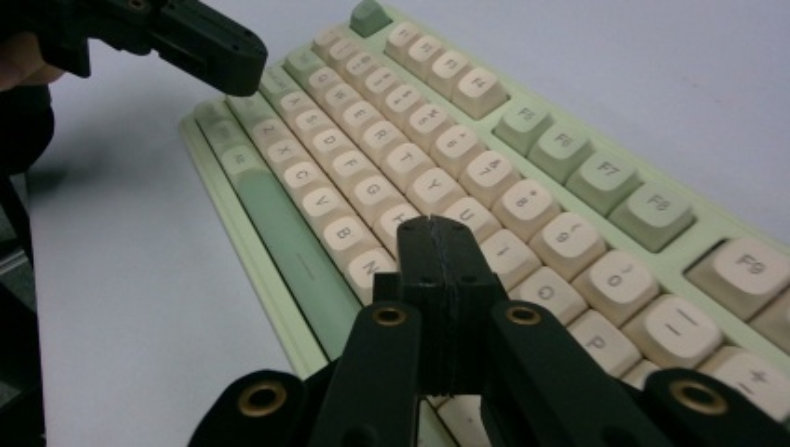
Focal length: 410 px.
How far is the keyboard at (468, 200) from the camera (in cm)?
15.8
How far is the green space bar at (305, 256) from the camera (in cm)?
14.8
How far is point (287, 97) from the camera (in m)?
0.203
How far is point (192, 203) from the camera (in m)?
0.214
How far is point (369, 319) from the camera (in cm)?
7.0
